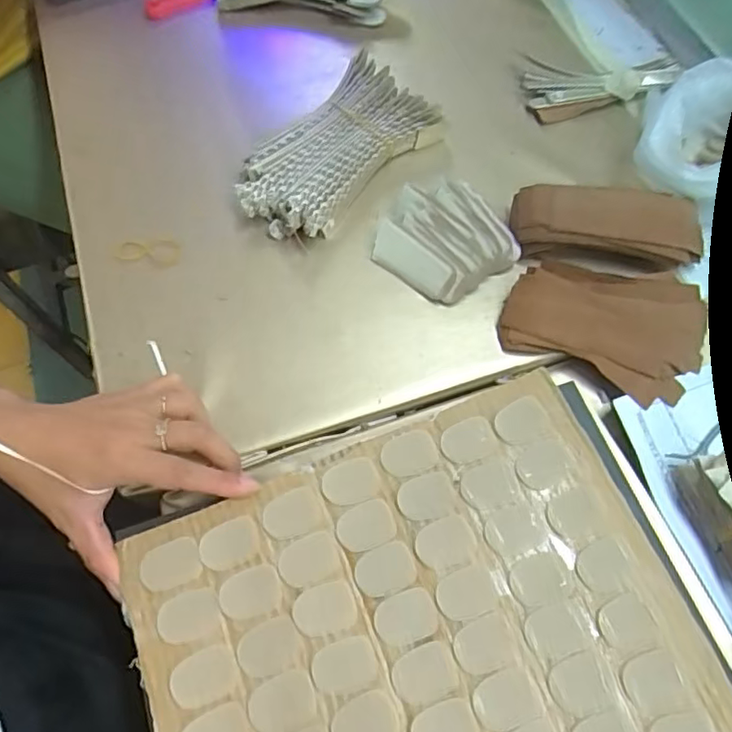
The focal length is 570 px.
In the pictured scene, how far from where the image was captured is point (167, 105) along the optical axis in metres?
0.54

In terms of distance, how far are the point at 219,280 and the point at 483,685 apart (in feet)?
1.04

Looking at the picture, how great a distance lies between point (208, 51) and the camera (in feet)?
1.78

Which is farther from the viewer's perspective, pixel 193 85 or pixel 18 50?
pixel 18 50

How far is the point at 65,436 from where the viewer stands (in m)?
0.34

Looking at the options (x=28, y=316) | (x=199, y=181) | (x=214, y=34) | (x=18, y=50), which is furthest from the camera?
(x=28, y=316)

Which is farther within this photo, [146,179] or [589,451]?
[146,179]

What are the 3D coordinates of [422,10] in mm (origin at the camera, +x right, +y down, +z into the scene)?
(54, -339, 548)

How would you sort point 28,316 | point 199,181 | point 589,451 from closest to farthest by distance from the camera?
point 589,451, point 199,181, point 28,316

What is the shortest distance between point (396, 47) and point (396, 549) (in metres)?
0.44

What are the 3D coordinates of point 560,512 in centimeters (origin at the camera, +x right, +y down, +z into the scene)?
(11.6, 8.7, 34.2)

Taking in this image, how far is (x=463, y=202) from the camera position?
0.43 m

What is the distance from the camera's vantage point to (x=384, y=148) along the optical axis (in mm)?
460

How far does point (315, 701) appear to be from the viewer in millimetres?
304

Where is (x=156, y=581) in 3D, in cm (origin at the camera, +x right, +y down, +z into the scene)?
(-11.9, 12.3, 32.7)

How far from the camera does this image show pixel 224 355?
407 millimetres

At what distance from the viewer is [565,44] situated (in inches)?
19.72

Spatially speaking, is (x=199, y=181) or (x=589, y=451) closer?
(x=589, y=451)

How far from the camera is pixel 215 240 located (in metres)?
0.45

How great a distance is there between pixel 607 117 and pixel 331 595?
451 mm

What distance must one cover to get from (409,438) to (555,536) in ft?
0.34

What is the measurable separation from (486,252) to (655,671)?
0.28 m

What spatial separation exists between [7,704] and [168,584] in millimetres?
119
